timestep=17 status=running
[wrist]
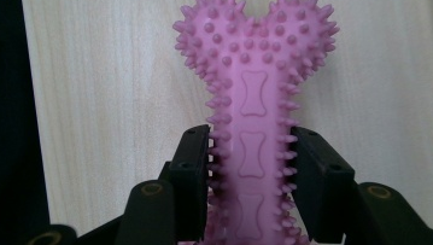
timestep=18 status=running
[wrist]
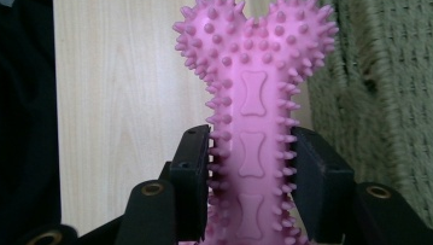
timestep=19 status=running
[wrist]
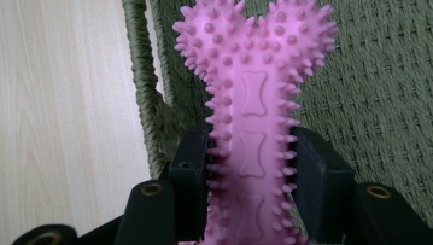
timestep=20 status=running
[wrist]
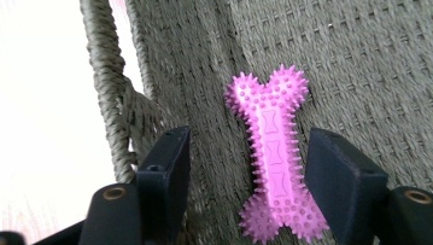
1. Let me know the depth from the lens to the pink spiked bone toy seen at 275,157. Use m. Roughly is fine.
0.17 m.
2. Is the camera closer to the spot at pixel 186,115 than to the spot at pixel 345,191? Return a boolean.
False
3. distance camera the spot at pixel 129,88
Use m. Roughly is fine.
0.11 m.
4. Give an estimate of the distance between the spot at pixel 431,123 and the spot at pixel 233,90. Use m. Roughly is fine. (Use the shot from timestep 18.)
0.22 m.
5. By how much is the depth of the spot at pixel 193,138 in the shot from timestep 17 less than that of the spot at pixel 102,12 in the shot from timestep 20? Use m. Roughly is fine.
0.02 m.
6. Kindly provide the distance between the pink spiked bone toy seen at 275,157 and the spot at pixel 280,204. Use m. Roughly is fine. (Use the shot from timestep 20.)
0.03 m.
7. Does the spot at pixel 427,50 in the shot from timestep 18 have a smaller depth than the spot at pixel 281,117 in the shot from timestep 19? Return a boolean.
False
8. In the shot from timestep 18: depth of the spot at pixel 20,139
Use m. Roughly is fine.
0.31 m.
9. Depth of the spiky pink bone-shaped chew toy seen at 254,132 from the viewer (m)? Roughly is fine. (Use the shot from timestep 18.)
0.08 m.
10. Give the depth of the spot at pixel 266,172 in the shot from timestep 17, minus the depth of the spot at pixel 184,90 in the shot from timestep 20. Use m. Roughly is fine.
-0.14 m.
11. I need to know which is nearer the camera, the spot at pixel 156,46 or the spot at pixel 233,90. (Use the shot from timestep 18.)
The spot at pixel 233,90.
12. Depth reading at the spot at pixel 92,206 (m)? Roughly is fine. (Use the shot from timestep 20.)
0.06 m.
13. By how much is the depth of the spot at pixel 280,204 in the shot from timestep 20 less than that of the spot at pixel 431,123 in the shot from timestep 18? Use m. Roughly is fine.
0.05 m.
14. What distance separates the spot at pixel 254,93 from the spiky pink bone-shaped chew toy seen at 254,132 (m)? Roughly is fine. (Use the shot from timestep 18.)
0.01 m.
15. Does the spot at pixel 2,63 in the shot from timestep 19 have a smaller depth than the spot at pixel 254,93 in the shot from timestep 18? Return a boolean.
False
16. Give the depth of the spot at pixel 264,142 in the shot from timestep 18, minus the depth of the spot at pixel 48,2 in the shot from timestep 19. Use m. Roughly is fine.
-0.21 m.
